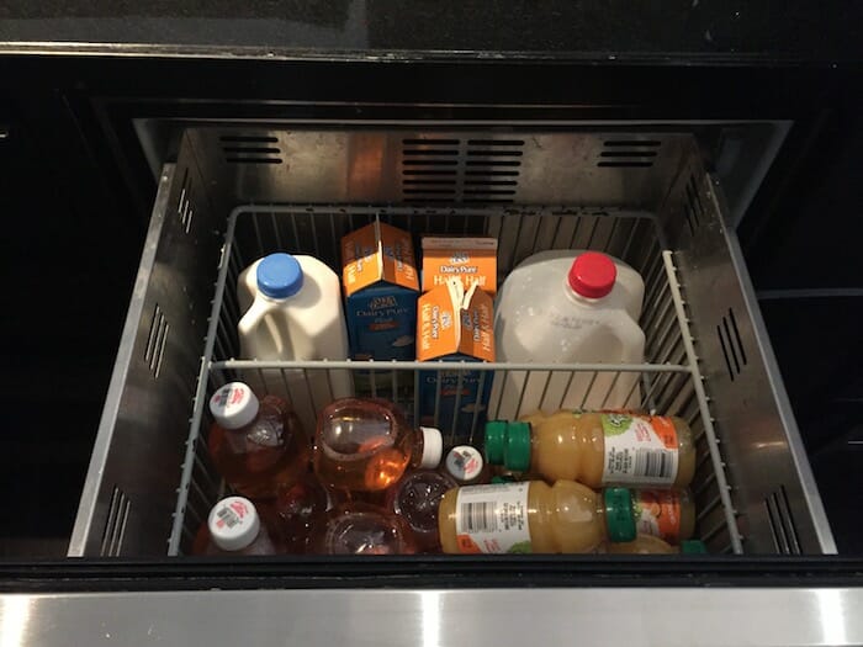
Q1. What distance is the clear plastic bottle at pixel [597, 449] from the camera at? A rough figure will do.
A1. The distance between the lens and the clear plastic bottle at pixel [597, 449] is 102 cm.

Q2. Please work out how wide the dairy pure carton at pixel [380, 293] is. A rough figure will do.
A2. The real-world width of the dairy pure carton at pixel [380, 293] is close to 7 cm.

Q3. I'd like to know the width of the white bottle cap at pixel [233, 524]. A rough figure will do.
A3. The physical width of the white bottle cap at pixel [233, 524] comes out to 4 cm.

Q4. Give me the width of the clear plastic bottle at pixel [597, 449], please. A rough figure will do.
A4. Measured across, the clear plastic bottle at pixel [597, 449] comes to 6 cm.

